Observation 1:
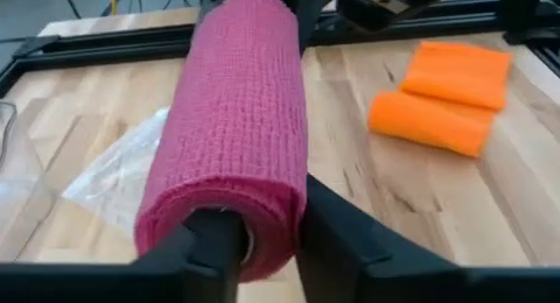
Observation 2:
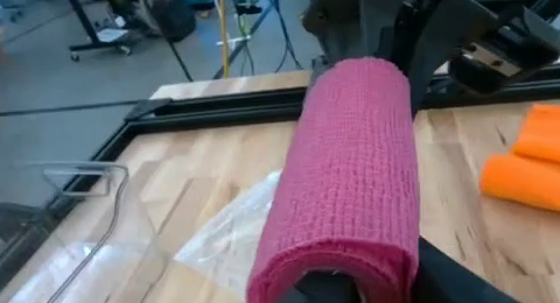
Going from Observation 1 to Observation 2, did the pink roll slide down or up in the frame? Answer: Down.
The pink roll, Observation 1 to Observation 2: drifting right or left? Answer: Right.
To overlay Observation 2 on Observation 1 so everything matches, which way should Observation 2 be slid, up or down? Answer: Up.
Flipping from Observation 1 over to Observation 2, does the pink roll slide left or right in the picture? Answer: Right.
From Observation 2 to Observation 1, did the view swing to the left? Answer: No.
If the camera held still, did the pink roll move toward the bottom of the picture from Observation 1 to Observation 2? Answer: Yes.
